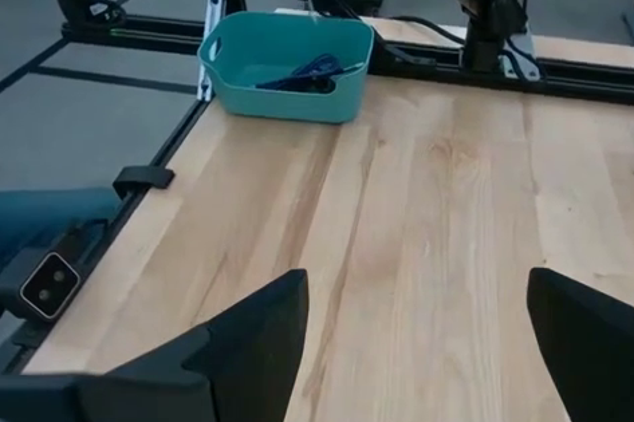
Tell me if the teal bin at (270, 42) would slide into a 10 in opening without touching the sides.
Yes.

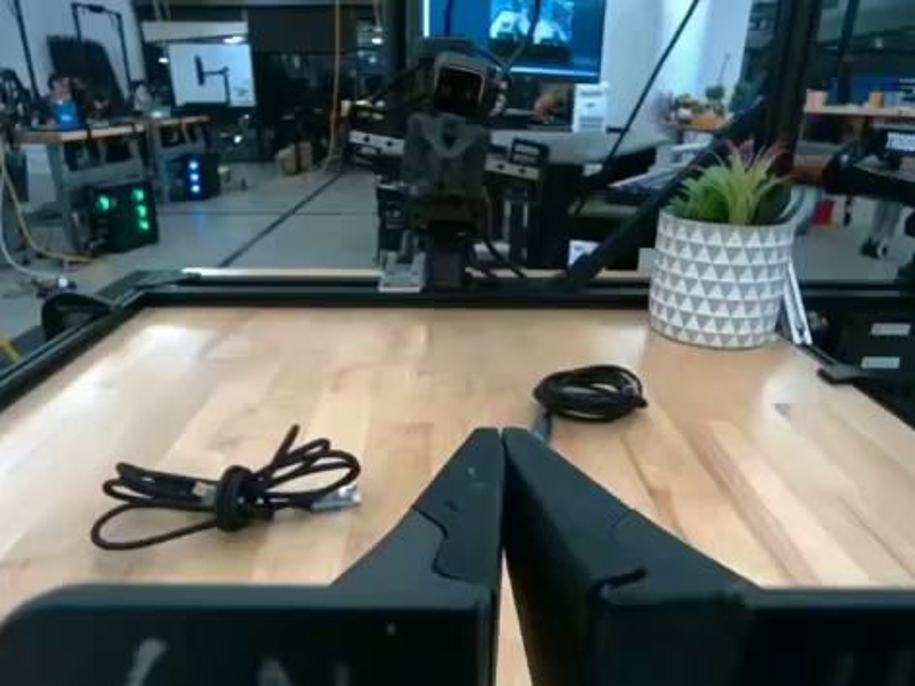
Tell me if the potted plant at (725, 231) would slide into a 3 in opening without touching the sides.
No.

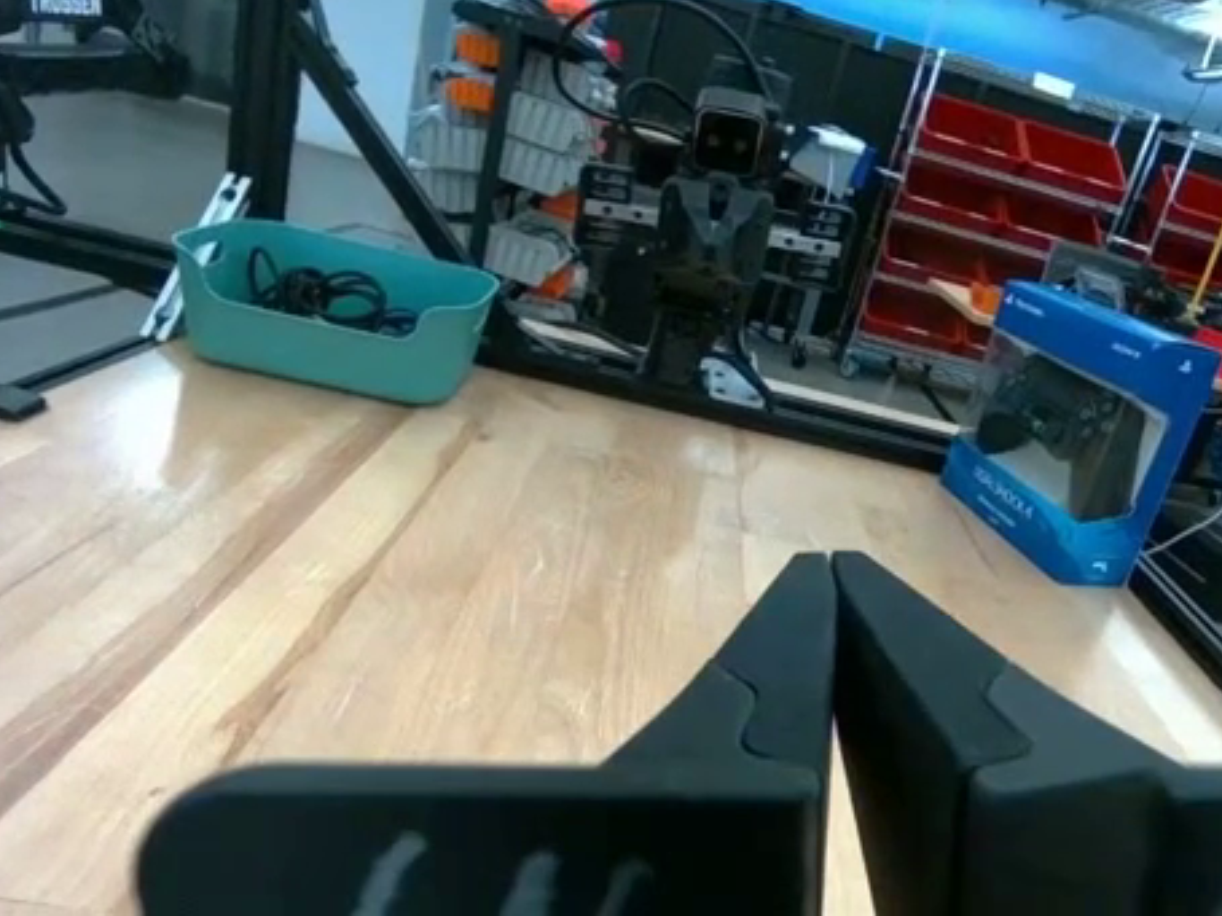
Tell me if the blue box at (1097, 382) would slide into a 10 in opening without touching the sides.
Yes.

